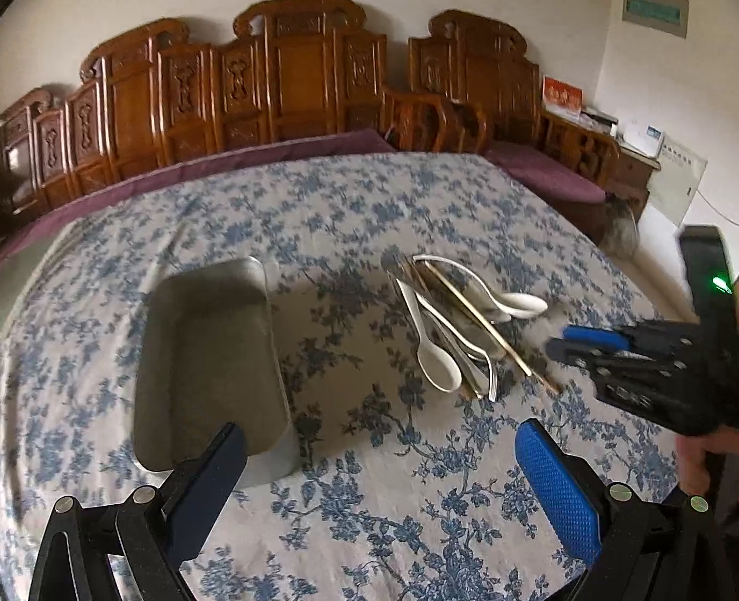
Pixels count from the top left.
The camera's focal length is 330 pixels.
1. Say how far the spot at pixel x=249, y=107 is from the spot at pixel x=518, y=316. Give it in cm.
Close to 124.7 cm.
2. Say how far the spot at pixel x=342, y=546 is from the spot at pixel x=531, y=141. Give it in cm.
Close to 177.4 cm.
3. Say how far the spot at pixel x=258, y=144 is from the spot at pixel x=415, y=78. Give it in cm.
Close to 70.8 cm.
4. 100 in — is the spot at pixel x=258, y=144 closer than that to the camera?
yep
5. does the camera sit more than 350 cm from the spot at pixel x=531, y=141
nope
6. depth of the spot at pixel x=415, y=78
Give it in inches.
I'd estimate 46.2 in.
